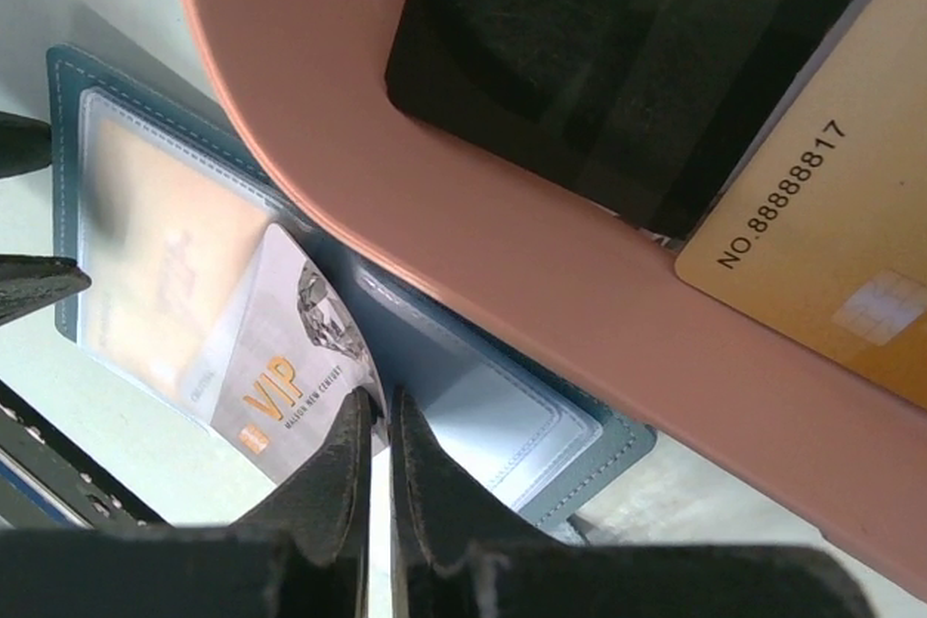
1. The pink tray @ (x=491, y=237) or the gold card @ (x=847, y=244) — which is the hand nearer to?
pink tray
